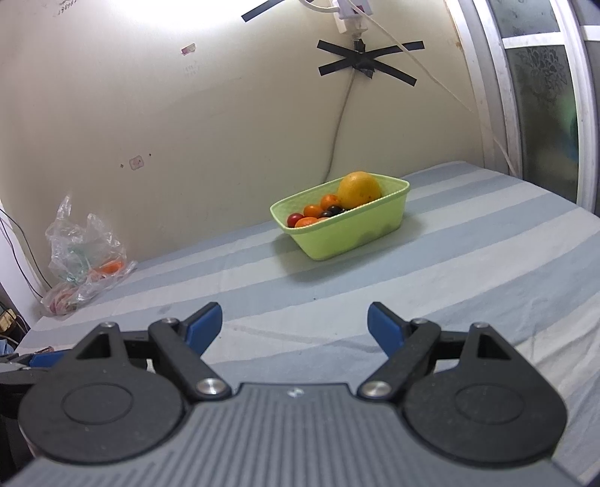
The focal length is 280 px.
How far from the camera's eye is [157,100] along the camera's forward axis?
0.46m

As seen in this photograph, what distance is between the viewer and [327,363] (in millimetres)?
198

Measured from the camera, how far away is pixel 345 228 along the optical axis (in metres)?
0.31

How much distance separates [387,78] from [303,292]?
1.456ft

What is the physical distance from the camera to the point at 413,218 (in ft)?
1.17

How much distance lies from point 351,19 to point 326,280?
0.45m

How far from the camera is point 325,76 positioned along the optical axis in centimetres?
45.8

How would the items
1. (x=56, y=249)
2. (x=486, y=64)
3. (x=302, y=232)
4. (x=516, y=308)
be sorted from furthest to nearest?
(x=56, y=249), (x=486, y=64), (x=302, y=232), (x=516, y=308)

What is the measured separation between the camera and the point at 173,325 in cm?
8.8

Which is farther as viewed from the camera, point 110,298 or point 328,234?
point 110,298

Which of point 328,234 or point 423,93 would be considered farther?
point 423,93

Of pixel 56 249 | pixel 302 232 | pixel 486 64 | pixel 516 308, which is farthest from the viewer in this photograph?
pixel 56 249

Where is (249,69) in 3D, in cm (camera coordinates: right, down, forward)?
(-8.5, -32.2, 44.8)

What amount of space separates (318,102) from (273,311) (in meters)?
0.40

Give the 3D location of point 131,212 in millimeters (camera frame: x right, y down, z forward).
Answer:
(-371, -67, 555)

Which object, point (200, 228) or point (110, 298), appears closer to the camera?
point (110, 298)

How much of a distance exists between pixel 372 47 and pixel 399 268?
43.6 centimetres

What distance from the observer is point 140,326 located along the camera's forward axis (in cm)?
32.7

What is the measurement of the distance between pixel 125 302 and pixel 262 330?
1.035 feet

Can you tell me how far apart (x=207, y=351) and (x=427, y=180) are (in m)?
0.45

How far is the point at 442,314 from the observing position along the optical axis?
0.20m

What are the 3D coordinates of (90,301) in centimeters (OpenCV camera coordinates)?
(-43.7, 12.9, 47.3)

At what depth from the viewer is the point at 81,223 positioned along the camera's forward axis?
537 millimetres
